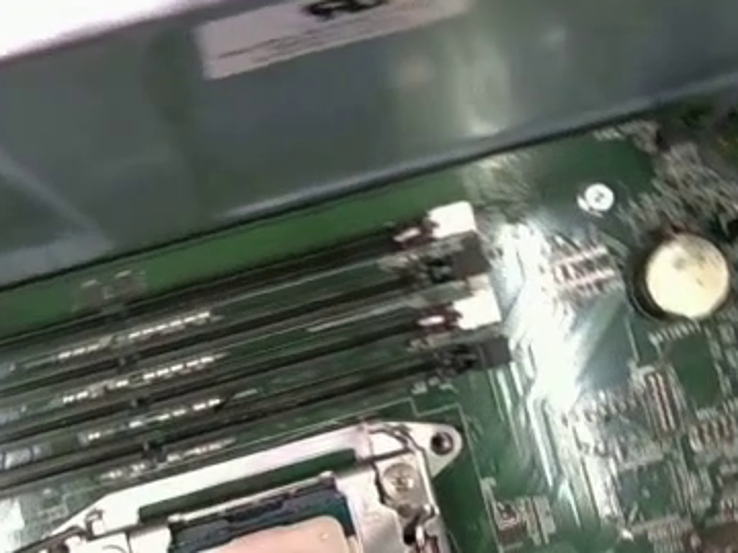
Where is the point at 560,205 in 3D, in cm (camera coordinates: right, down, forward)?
(4.5, -1.7, 20.4)

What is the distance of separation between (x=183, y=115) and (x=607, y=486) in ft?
0.480

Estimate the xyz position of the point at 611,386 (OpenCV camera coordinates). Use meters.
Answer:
(0.058, 0.027, 0.203)

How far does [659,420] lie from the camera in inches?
8.05

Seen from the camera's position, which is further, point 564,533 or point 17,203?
point 564,533

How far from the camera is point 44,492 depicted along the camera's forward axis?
0.589 ft

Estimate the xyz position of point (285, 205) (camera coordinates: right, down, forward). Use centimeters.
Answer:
(-1.9, -1.6, 19.0)

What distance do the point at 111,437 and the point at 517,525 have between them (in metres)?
0.099

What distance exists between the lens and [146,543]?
176 millimetres

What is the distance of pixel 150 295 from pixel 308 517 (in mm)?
63

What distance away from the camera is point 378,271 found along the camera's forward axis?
0.632 ft

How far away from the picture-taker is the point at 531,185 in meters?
0.204

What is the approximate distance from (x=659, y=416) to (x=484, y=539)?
0.052 m

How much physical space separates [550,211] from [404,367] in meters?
0.052

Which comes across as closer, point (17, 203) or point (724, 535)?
point (17, 203)

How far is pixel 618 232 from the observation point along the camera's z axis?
8.12 inches

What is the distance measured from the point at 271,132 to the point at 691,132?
127 millimetres

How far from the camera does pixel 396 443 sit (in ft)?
0.628

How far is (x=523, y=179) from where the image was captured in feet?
0.668

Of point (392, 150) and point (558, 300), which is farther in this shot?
point (558, 300)

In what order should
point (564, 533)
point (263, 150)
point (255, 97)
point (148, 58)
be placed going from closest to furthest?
1. point (148, 58)
2. point (255, 97)
3. point (263, 150)
4. point (564, 533)

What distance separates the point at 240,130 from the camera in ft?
0.386

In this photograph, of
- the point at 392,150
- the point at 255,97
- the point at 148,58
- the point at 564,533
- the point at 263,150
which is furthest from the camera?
the point at 564,533
